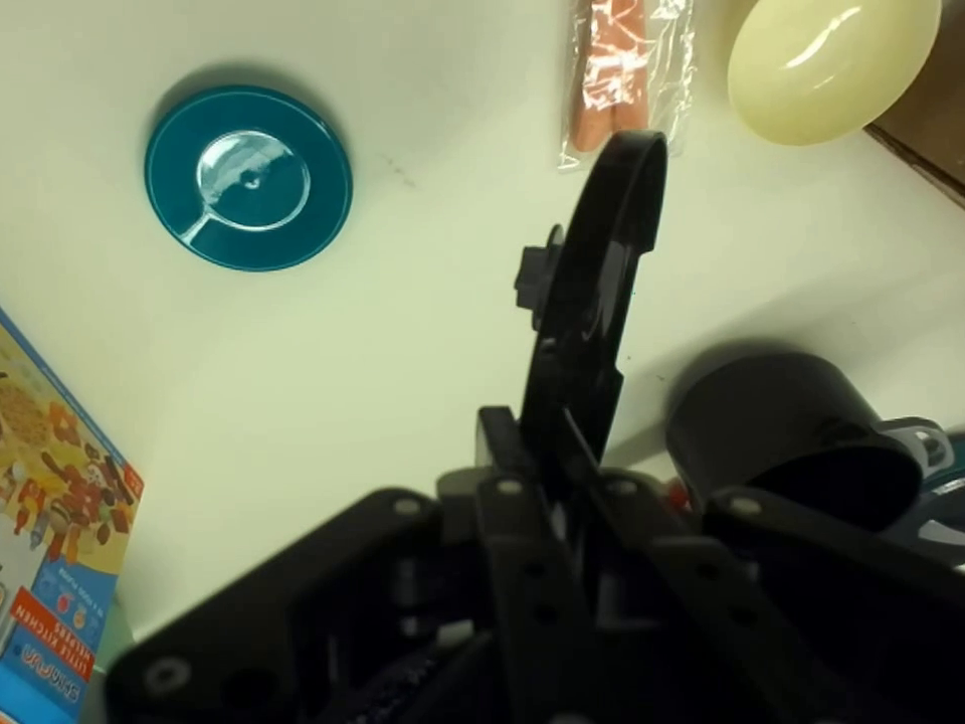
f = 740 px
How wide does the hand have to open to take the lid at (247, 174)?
98 millimeters.
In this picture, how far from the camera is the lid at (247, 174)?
356 millimeters.
